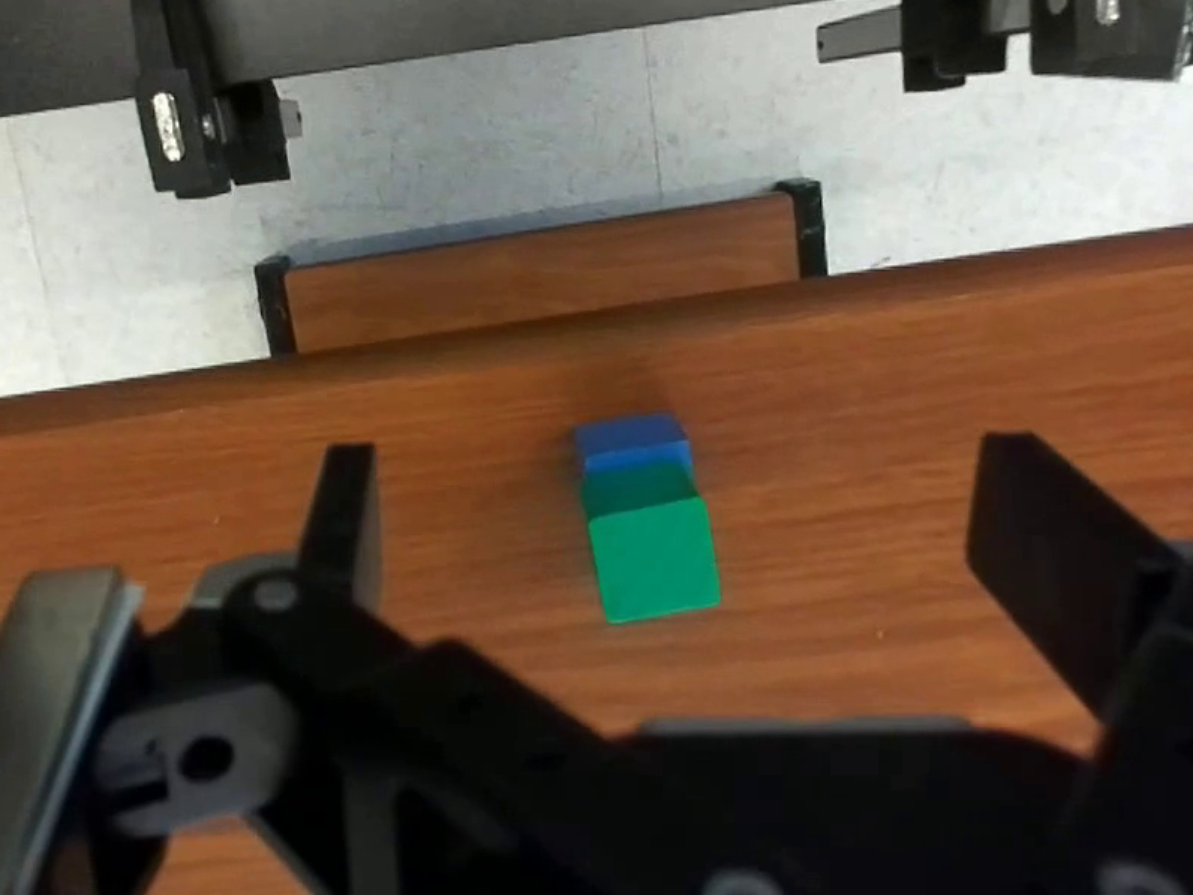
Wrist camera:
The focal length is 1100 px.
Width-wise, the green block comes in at 29 millimetres.
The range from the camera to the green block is 271 millimetres.
